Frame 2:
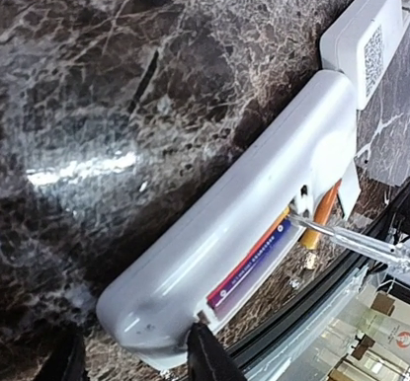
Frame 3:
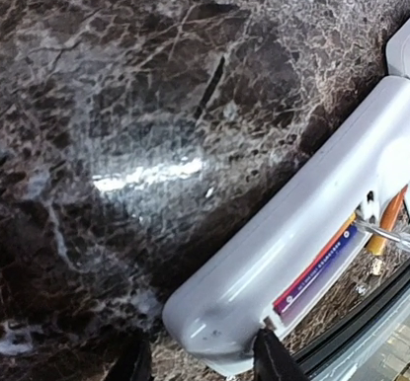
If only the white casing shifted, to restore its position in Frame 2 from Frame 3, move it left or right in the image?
left
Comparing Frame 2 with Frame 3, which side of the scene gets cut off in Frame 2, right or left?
left
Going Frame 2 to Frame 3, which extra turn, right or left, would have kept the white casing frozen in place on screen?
right
